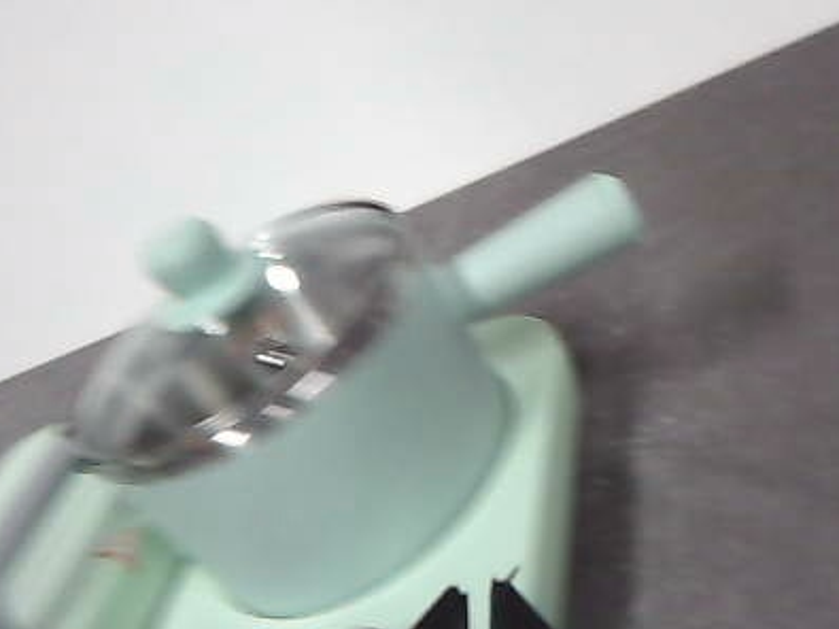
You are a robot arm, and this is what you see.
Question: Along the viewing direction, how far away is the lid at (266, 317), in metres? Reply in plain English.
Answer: From where the picture was taken, the lid at (266, 317) is about 0.353 m away.

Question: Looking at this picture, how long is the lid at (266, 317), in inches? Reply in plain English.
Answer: Based on the photo, the length of the lid at (266, 317) is estimated at 5.9 in.

